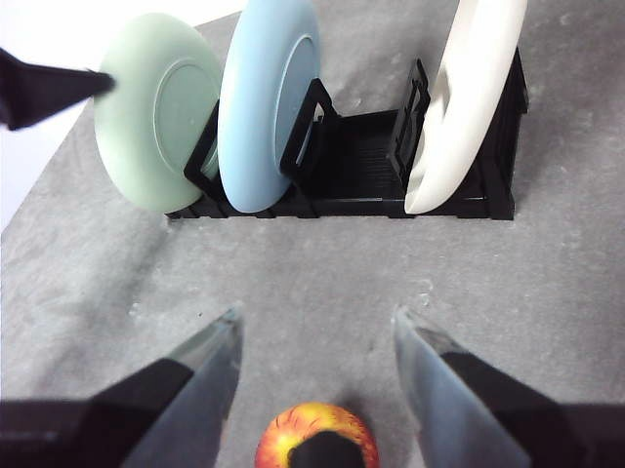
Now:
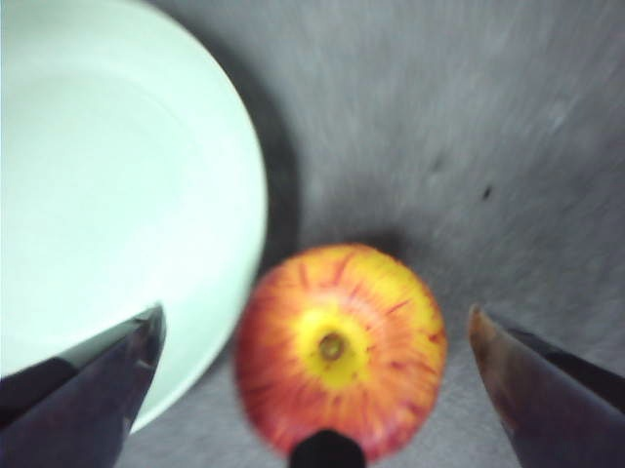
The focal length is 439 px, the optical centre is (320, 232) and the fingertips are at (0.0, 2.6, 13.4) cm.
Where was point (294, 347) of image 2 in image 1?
[276, 458]
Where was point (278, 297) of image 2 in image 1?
[268, 436]
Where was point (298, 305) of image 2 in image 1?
[275, 436]
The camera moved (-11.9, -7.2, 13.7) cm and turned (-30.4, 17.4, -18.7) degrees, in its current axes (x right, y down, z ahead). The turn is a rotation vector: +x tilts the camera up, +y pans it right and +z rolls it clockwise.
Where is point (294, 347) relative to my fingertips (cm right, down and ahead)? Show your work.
Match in image 1: (276, 458)
Lens distortion: small
With the camera's turn undone = (276, 458) rotated by (30.4, -17.4, 18.7) degrees = (111, 171)
Disparity in x = 111 - 294 = -183 px
Pixels from centre = 111 - 320 = -209 px
Depth = (focal length * move right - pixels from centre * move ahead) / disparity = (439 * (-11.9) - (-209) * 13.7) / (-183) = (-5224.1 - (-2863.3)) / (-183) = -2360.8 / (-183) = 12.9 cm
Right of the camera = (x - centre x) * depth / focal length = (294 - 320) * 12.9 / 439 = -0.8 cm
Down from the camera = (y - centre y) * depth / focal length = (347 - 232) * 12.9 / 439 = 3.4 cm
From the fingertips = (right, down, depth) - fingertips = (-0.8, 3.4, 12.9) - (0.0, 2.6, 13.4) = (-0.8, 0.8, -0.5) cm
Between the fingers? yes
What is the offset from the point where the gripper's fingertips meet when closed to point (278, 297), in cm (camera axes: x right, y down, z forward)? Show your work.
Match in image 1: (268, 436)
Lens distortion: small
With the camera's turn undone = (268, 436) rotated by (30.4, -17.4, 18.7) degrees = (106, 149)
Disparity in x = 106 - 278 = -172 px
Pixels from centre = 106 - 320 = -214 px
Depth = (focal length * move right - pixels from centre * move ahead) / disparity = (439 * (-11.9) - (-214) * 13.7) / (-172) = (-5224.1 - (-2931.8)) / (-172) = -2292.3 / (-172) = 13.3 cm
Right of the camera = (x - centre x) * depth / focal length = (278 - 320) * 13.3 / 439 = -1.3 cm
Down from the camera = (y - centre y) * depth / focal length = (297 - 232) * 13.3 / 439 = 2.0 cm
From the fingertips = (right, down, depth) - fingertips = (-1.3, 2.0, 13.3) - (0.0, 2.6, 13.4) = (-1.3, -0.6, -0.1) cm
Between the fingers? yes
